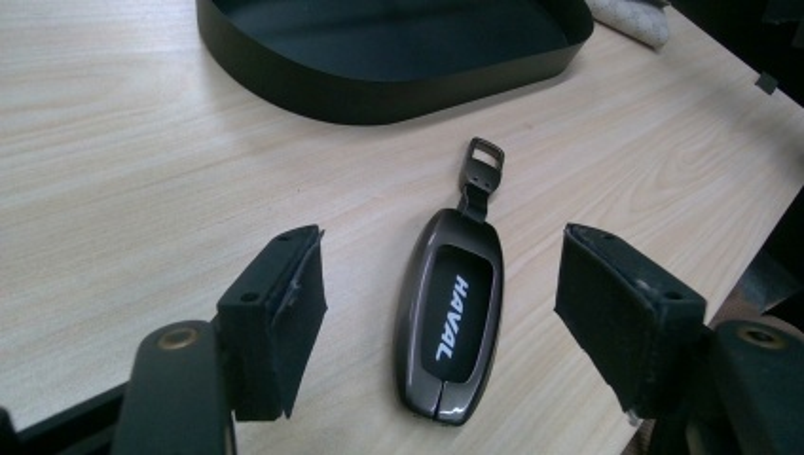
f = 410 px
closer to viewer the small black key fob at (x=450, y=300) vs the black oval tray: the small black key fob
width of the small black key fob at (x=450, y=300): 4 centimetres
